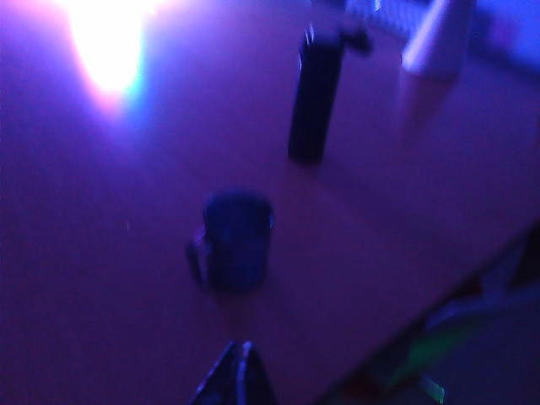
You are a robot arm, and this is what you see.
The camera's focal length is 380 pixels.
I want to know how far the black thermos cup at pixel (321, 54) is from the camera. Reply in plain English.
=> Seen from the camera, the black thermos cup at pixel (321, 54) lies at a depth of 56 centimetres.
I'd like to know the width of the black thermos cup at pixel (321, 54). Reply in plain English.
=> The black thermos cup at pixel (321, 54) has a width of 6 centimetres.
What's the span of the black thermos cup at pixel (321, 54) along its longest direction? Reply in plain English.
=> The longest measurement of the black thermos cup at pixel (321, 54) is around 21 centimetres.
